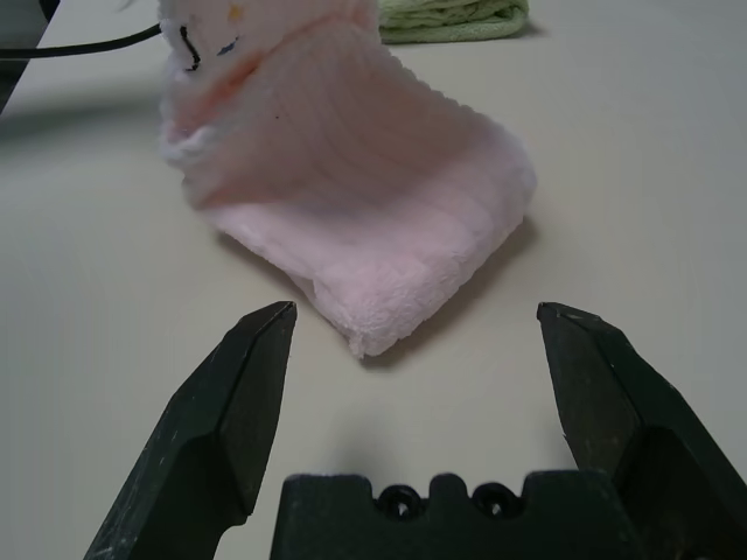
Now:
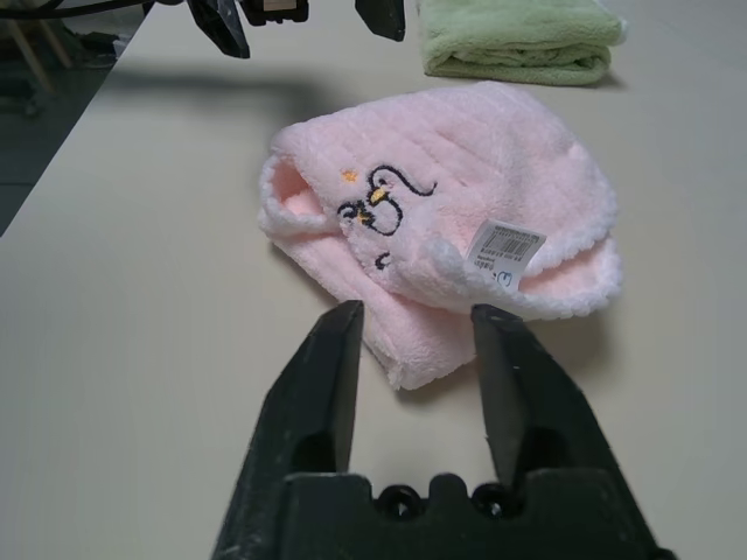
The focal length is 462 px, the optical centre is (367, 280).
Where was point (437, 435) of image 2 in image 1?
[406, 394]
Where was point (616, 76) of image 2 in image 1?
[537, 24]
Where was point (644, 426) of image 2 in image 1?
hidden
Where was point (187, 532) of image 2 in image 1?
hidden
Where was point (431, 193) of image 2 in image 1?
moved
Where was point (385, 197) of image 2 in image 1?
moved
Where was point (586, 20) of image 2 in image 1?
out of view
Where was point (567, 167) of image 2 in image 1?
moved
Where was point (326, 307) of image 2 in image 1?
[276, 287]
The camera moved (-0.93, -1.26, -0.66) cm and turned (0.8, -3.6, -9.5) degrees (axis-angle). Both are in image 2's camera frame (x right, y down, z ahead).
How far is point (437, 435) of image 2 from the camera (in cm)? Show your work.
Match in image 1: (406, 394)
Lens distortion: small
Corrected for the turn = (406, 394) rotated by (-0.8, 3.6, 9.5) degrees = (415, 409)
Disparity in y = 409 - 435 = -26 px
Pixels from centre = 409 - 280 = 129 px
Depth = (focal length × move down - pixels from centre × move ahead) / disparity = (462 × (-1.26) - 129 × (-0.66)) / (-26) = (-582.12 - (-85.14)) / (-26) = -496.98 / (-26) = 19.1 cm
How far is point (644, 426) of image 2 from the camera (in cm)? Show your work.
Match in image 1: hidden, so can't triangulate
Depth by eye ≈ 19.9 cm
